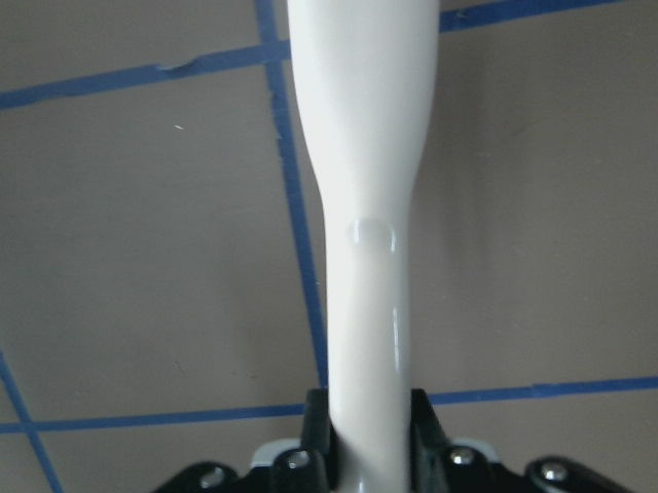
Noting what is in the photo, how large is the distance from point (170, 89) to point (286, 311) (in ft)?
0.505

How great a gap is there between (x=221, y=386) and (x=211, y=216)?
129mm

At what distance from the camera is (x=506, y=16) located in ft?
0.795

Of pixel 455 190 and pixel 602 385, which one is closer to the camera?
pixel 455 190

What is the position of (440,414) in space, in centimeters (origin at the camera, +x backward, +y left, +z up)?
(-33.4, -7.4, -12.1)

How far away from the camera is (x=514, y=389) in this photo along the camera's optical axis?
1.055 ft

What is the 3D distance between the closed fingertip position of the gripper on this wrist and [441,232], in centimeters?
15.3

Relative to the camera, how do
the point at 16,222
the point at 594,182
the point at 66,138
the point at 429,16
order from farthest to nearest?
the point at 16,222
the point at 66,138
the point at 594,182
the point at 429,16

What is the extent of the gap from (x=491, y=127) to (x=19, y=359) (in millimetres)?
367

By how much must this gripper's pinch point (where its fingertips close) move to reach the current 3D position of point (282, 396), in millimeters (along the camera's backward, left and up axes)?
(-182, 49, -51)

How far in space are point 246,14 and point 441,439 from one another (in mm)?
229

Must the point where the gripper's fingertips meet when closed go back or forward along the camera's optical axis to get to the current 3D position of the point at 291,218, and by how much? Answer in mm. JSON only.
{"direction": "forward", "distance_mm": 134}

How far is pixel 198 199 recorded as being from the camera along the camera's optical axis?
0.966ft

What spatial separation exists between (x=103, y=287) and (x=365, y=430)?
25.7cm

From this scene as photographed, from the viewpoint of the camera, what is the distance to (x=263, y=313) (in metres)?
0.319

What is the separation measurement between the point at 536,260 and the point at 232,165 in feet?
0.628

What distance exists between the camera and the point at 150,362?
341 millimetres

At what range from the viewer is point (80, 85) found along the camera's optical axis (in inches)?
10.87

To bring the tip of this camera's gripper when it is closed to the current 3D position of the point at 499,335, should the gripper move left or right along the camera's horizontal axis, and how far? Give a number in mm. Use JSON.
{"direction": "right", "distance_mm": 95}

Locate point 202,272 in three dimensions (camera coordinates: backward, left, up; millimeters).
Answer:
(-312, 88, -19)

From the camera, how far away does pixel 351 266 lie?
129 millimetres

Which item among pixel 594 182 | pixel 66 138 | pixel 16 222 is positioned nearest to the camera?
pixel 594 182

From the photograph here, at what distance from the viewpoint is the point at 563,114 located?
0.256 m

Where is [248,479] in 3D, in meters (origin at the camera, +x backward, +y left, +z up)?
(-0.112, 0.021, -0.056)

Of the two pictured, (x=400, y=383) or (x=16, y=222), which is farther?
(x=16, y=222)

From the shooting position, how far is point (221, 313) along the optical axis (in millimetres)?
322
